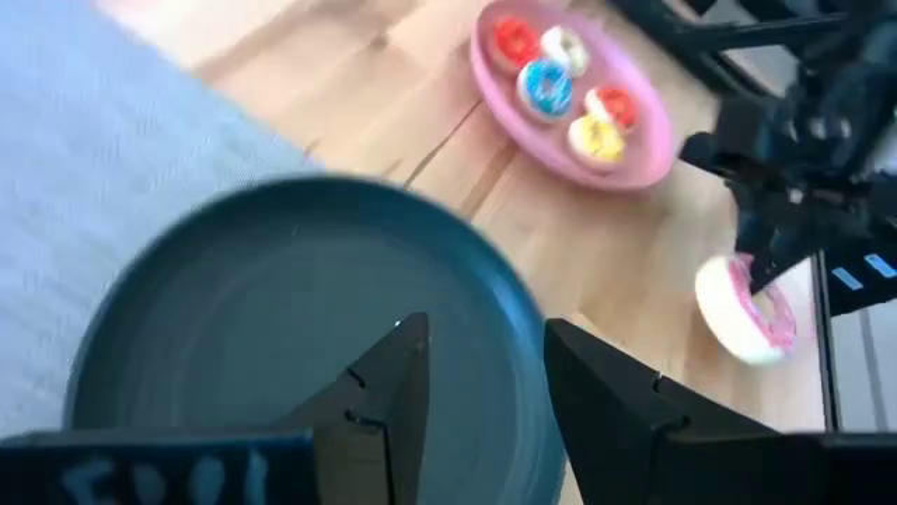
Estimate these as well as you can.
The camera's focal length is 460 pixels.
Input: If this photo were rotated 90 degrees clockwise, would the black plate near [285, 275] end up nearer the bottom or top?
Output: Top.
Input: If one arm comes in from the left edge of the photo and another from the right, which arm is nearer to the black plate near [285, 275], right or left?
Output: Left.
